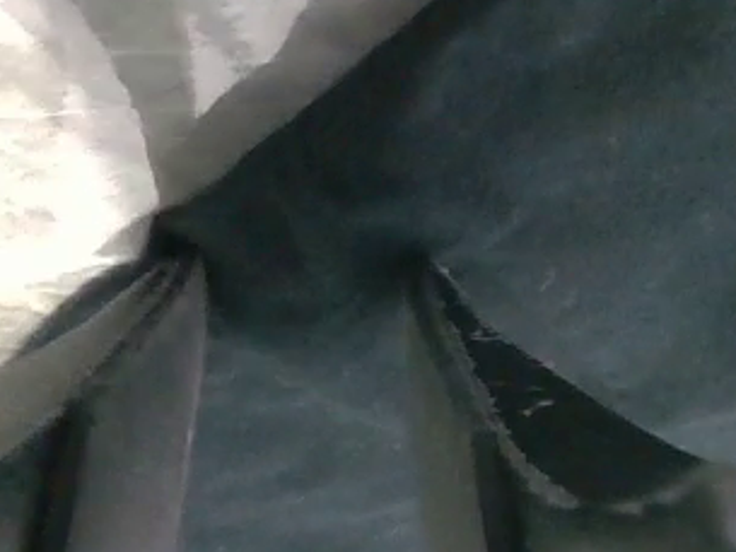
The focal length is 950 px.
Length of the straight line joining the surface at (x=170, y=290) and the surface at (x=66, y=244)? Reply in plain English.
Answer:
approx 30 mm
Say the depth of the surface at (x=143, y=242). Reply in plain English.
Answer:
Somewhere near 145 mm.
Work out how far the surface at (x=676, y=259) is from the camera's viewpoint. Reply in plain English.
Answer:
152 mm or so.
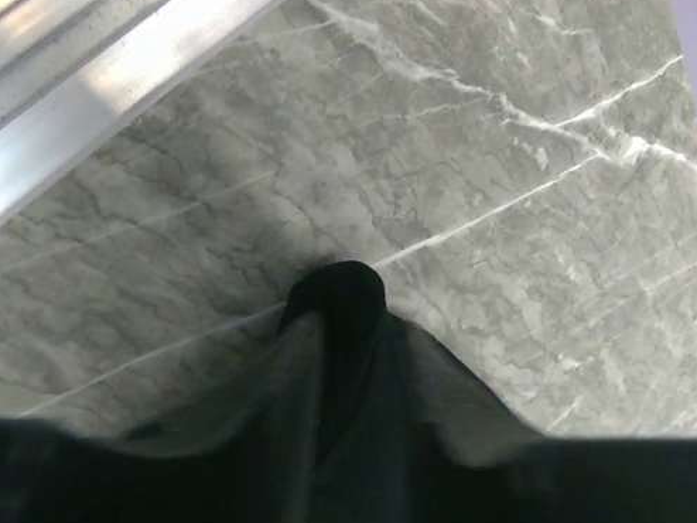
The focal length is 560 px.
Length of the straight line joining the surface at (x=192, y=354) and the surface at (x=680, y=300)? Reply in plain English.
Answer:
approx 257 mm
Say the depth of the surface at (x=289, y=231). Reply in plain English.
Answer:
Somewhere near 177 mm.
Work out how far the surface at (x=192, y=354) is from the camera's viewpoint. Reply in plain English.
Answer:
175 mm or so.
